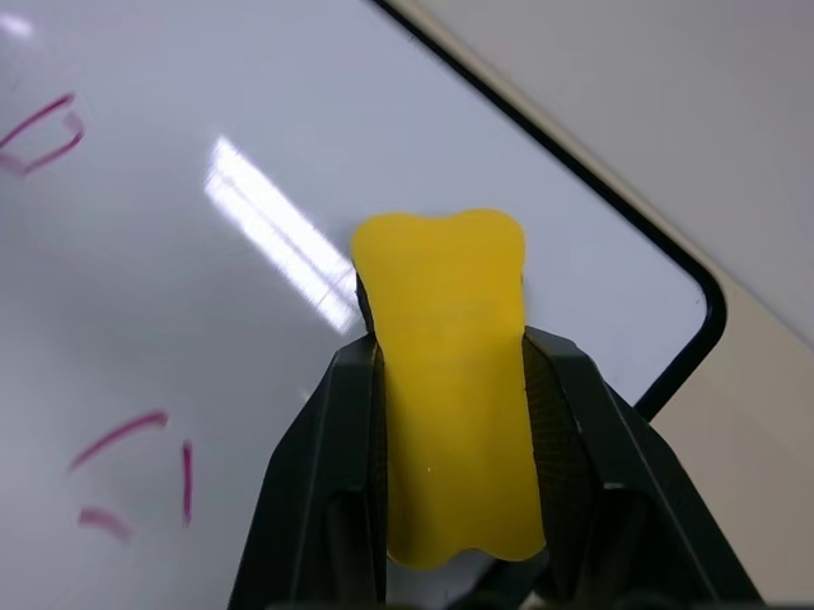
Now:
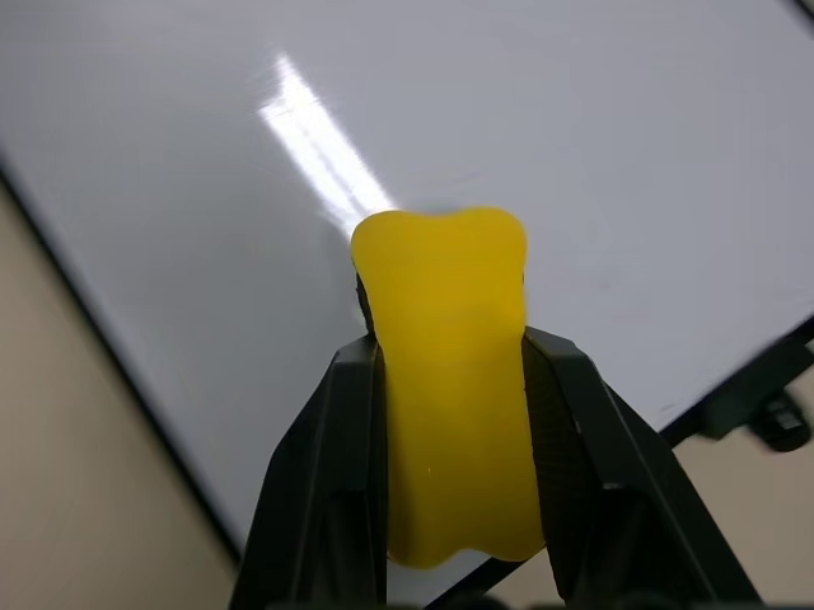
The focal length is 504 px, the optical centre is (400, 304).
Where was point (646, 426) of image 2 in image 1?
on the gripper
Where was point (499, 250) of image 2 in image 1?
moved
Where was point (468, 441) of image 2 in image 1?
moved
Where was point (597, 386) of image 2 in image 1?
on the gripper
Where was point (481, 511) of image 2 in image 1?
moved
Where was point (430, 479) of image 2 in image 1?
moved
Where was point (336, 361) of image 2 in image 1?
on the gripper
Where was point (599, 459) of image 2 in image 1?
on the gripper
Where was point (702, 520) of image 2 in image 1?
on the gripper
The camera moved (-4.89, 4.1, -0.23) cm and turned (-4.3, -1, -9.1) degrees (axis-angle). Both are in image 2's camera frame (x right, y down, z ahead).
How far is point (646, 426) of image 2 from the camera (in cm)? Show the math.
Same point in image 1: it moves with the camera, so can't triangulate
Depth by eye: about 6.9 cm
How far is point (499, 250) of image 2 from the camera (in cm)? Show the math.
Same point in image 1: it moved, so can't triangulate
Depth by eye: about 10.2 cm
